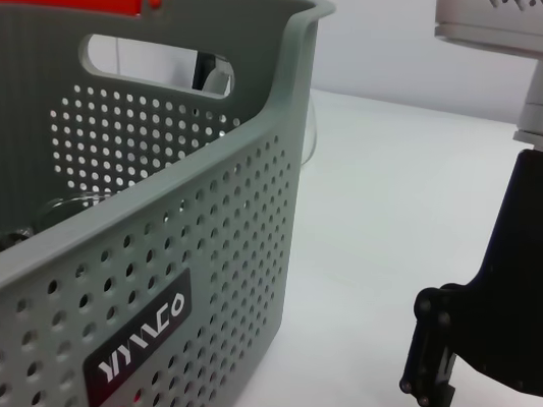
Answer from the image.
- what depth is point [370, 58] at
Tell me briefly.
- The range from the camera to point [370, 58] is 34.2 in.
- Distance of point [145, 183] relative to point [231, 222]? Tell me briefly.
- The straight-line distance between point [231, 222] and point [145, 183] is 2.8 in.
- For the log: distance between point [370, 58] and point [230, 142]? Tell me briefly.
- A straight line from point [370, 58] to point [230, 142] would be 26.9 in long.
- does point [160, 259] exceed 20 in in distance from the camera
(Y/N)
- N.
